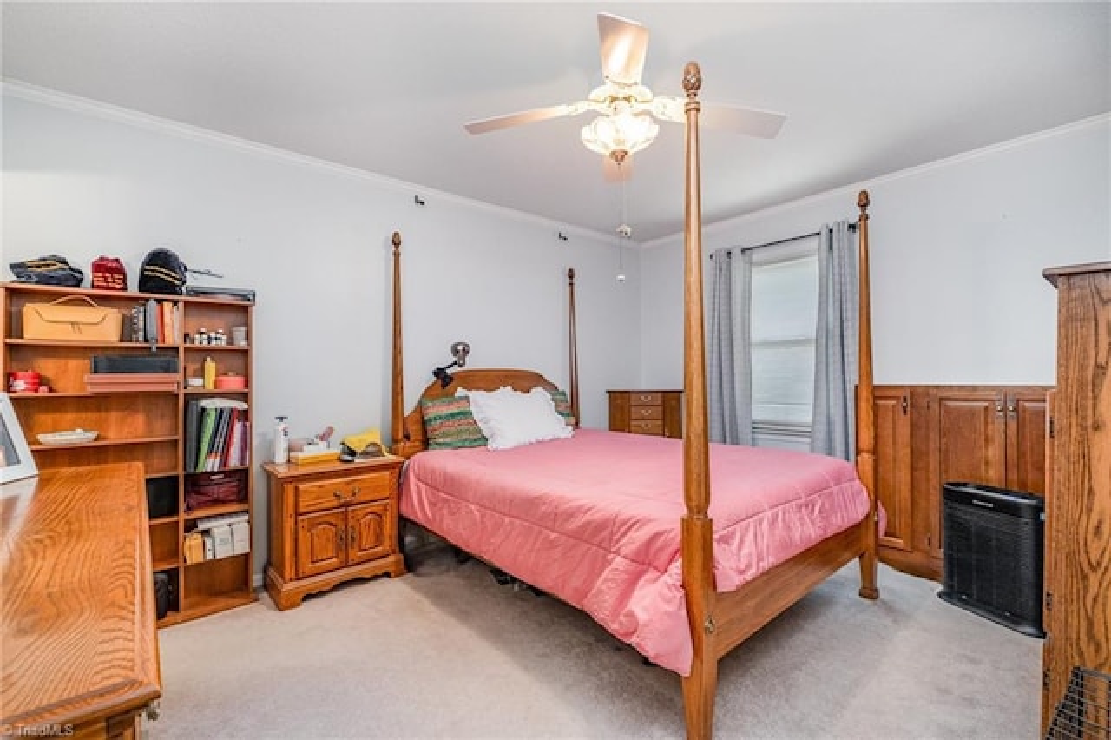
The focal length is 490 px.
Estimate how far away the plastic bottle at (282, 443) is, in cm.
278.7
